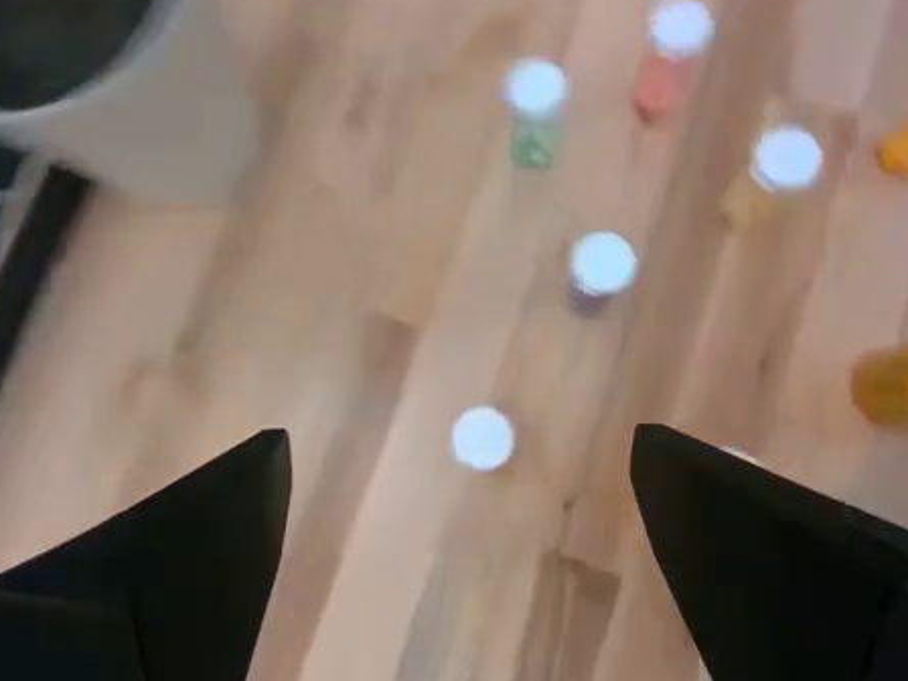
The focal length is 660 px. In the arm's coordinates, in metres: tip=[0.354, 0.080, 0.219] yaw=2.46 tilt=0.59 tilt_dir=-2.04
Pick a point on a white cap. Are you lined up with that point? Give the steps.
White cap: at (483, 428)
Where the gripper would land: (484, 482)
Error right in the image ≈ 0.001 m
Error up in the image ≈ 0.021 m
Image right, in the arm's axes = (cos(yaw), sin(yaw)) = (cos(2.46), sin(2.46)) = (-0.777, 0.630)
Image up, in the arm's axes = (-sin(yaw), cos(yaw)) = (-0.630, -0.777)
Move = error right * image right + error up * image up = 0.001 * (-0.777, 0.630) + 0.021 * (-0.630, -0.777) = (-0.014, -0.016) m
Target = tip + move = (0.354, 0.080) + (-0.014, -0.016) = (0.340, 0.064) m
Length of the move = sqrt((-0.014)^2 + (-0.016)^2) = 0.021 m
Lined up (within 0.02 m)? 0.021 >= 0.02, so no
